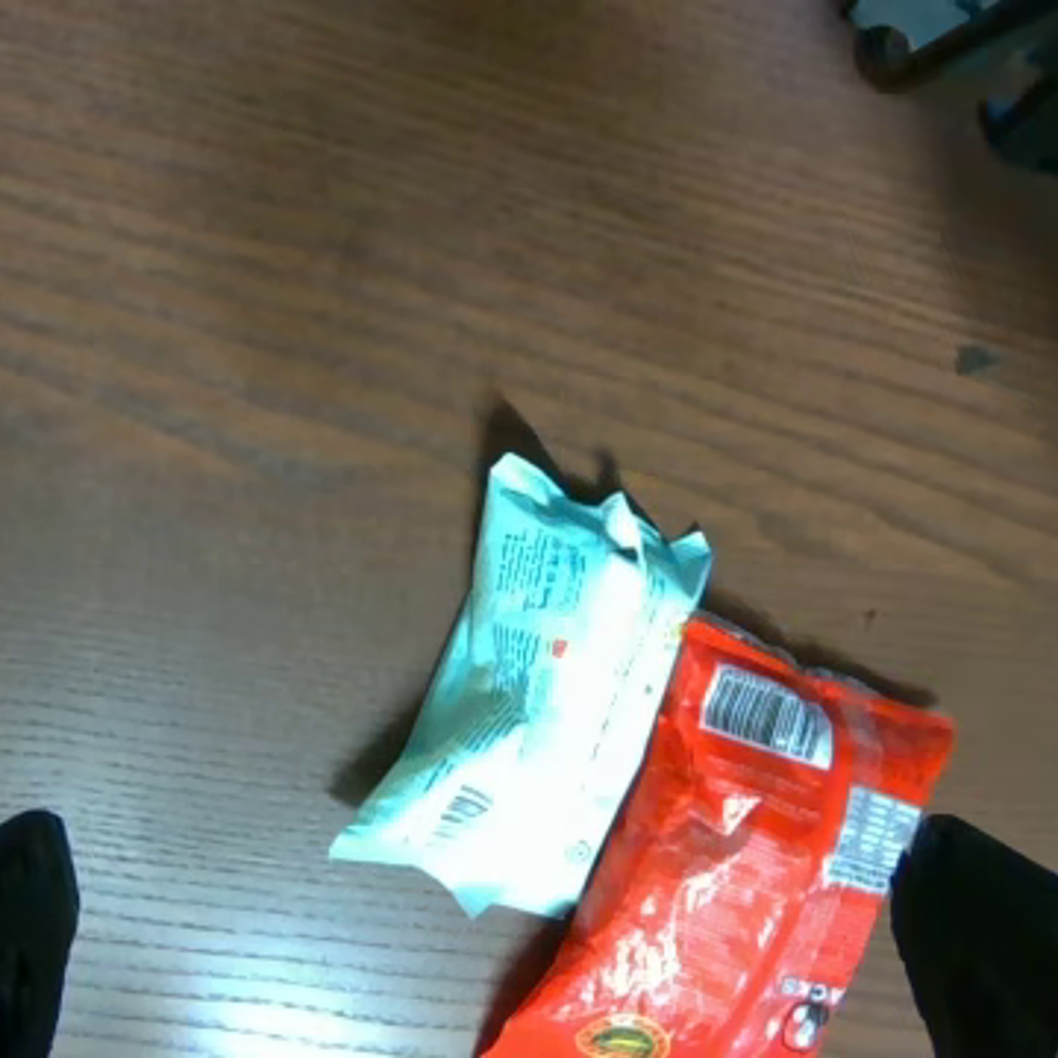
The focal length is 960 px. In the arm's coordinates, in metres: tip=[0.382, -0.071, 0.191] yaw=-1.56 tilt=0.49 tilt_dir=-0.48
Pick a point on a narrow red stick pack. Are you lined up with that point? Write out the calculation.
Narrow red stick pack: pixel (700, 971)
Going straight down, the gripper lands at: (313, 624)
Offset right in the image ≈ 0.114 m
Offset up in the image ≈ -0.105 m
Image right, in the arm's axes = (cos(yaw), sin(yaw)) = (cos(-1.56), sin(-1.56)) = (0.011, -1.000)
Image up, in the arm's axes = (-sin(yaw), cos(yaw)) = (1.000, 0.011)
Move = offset right × image right + offset up × image up = 0.114 × (0.011, -1.000) + (-0.105) × (1.000, 0.011) = (-0.104, -0.115) m
Goal = tip + move = (0.382, -0.071) + (-0.104, -0.115) = (0.278, -0.186) m
Distance to move = √((-0.104)² + (-0.115)²) = 0.155 m
Lined up (within 0.02 m)? 0.155 ≥ 0.02, so no
